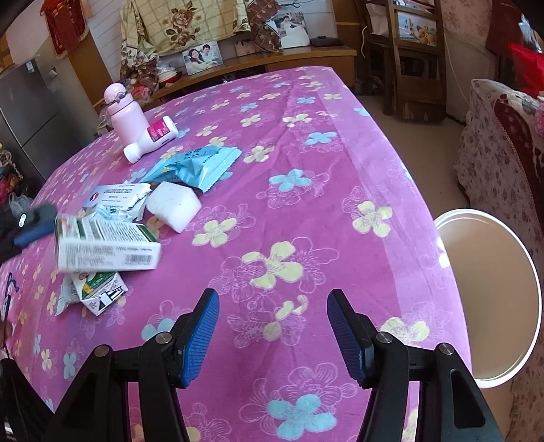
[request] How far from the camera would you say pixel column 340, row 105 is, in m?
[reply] Approx. 0.343 m.
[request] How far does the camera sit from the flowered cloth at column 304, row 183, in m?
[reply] Approx. 0.230 m.
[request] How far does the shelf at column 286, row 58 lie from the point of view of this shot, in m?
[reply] Approx. 1.064 m.
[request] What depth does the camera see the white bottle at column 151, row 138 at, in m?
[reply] Approx. 0.355 m.
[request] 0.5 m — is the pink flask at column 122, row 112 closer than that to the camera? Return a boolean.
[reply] True
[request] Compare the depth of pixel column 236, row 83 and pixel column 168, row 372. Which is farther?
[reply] Pixel column 236, row 83.
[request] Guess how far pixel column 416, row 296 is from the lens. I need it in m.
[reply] Approx. 0.134 m.
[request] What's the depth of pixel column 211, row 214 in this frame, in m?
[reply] Approx. 0.229 m.
